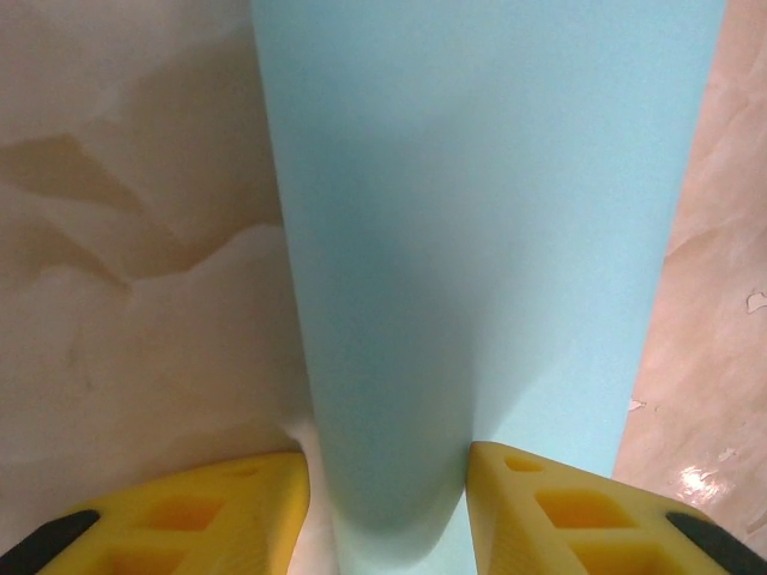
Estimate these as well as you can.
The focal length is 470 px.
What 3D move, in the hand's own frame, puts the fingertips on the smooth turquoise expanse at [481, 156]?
16 mm right, 59 mm up and 6 mm forward
